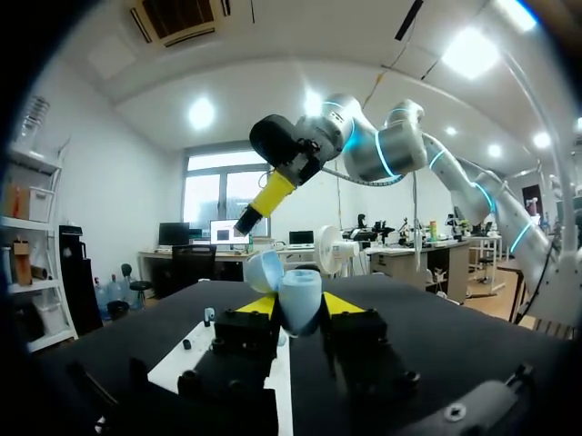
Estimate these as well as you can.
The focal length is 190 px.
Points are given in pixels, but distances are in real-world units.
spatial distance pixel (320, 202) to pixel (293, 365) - 271.8 cm.
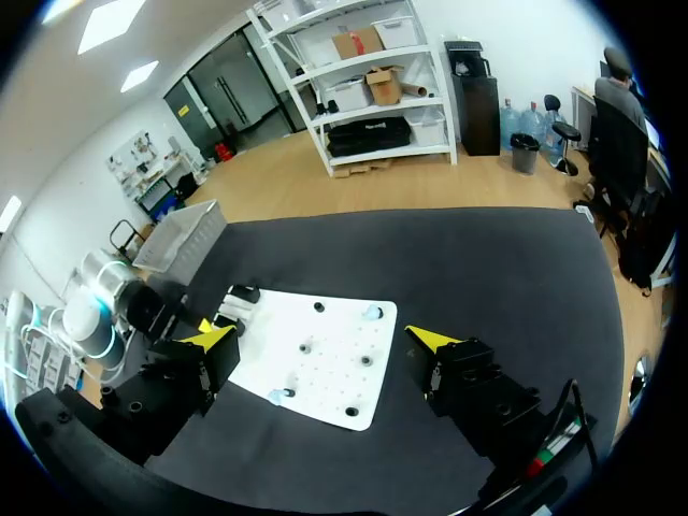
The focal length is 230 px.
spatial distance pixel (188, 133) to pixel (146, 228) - 214.9 cm.
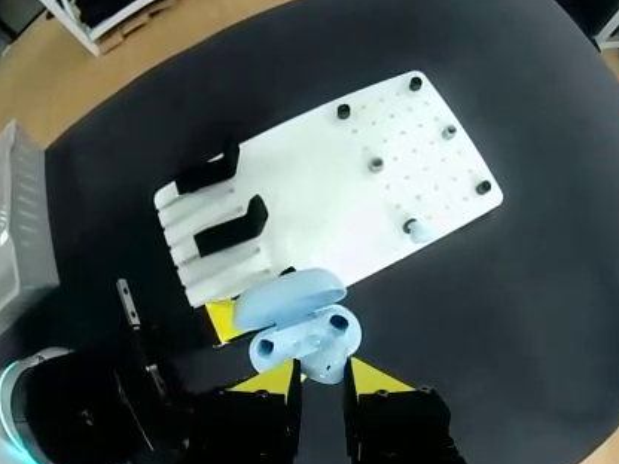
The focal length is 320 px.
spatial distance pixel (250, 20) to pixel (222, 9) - 137.8 cm.
